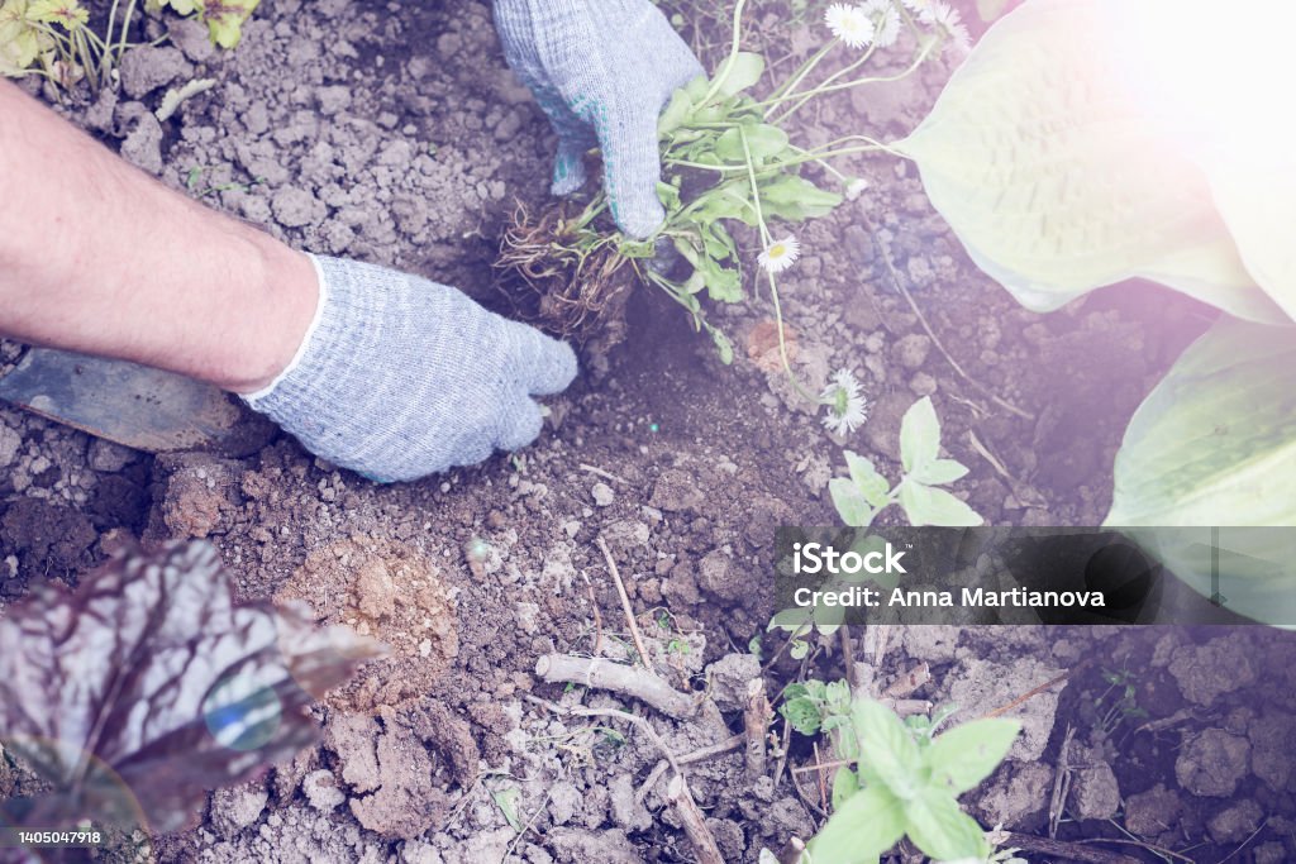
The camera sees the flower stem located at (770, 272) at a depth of 60.7 centimetres.
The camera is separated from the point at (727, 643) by 60.8 centimetres.
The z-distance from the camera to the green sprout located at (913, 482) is 52.3 centimetres.
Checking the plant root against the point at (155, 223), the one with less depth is the point at (155, 223).
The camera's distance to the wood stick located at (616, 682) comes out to 57.5 centimetres.
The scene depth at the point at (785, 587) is 61.1 centimetres.
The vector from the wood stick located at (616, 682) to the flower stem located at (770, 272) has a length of 22.8 centimetres.
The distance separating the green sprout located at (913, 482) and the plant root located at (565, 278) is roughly 23.9 centimetres.
